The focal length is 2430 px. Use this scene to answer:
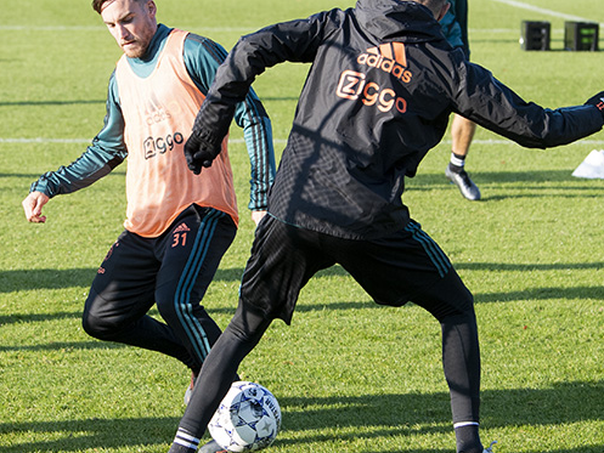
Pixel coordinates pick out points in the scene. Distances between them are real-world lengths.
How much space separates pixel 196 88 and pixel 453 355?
4.84 ft

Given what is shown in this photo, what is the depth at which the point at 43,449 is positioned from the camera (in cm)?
923

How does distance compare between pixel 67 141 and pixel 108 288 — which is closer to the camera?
pixel 108 288

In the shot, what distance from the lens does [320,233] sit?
318 inches

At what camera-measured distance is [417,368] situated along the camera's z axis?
11.0 meters

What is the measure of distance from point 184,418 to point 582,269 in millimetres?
6236

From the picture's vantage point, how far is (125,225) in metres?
9.53

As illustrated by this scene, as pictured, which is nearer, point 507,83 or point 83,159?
point 83,159

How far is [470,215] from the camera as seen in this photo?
1693cm

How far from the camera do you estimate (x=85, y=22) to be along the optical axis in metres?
39.8

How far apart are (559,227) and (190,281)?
25.1ft

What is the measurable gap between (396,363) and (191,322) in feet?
7.63

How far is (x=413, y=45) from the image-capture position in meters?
8.06

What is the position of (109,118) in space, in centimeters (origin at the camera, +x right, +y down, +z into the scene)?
(-76, -43, 957)

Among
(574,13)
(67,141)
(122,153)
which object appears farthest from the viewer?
(574,13)

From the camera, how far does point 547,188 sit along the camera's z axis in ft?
60.9

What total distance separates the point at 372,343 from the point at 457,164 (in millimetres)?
6571

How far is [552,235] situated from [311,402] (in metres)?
5.94

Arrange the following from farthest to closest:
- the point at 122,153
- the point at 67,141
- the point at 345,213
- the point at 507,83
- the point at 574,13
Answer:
the point at 574,13 → the point at 507,83 → the point at 67,141 → the point at 122,153 → the point at 345,213

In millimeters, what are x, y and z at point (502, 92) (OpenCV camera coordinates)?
(655, -437, 7922)

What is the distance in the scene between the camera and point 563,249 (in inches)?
598

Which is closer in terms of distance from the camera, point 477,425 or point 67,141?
point 477,425

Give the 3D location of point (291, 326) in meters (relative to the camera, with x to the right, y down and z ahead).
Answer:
(-0.06, 0.50, 12.27)
